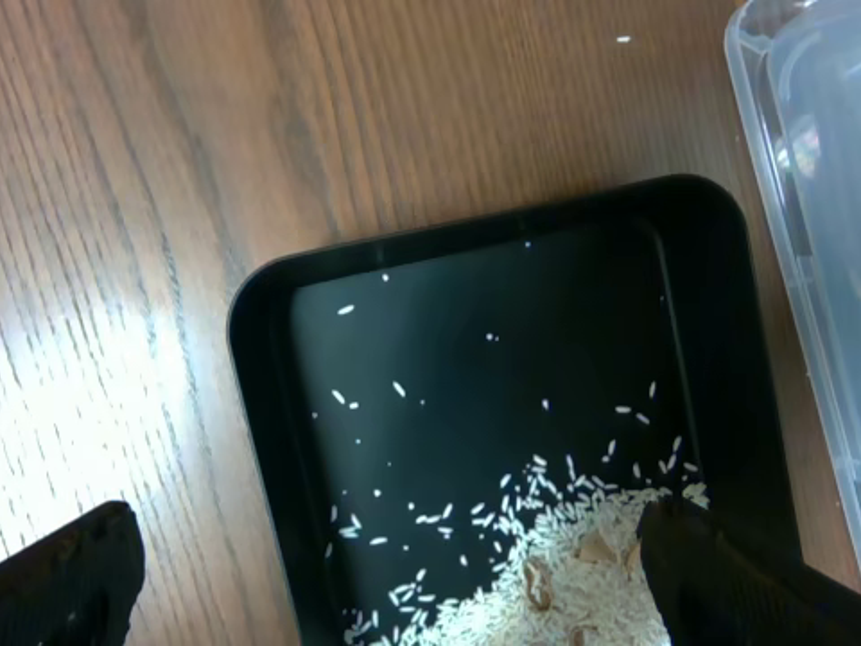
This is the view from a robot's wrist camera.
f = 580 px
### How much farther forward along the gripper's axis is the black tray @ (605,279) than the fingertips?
Still 15.8 cm.

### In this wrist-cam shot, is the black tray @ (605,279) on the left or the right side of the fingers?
I'm going with right.

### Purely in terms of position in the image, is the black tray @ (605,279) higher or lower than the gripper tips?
The black tray @ (605,279) is higher in the image.

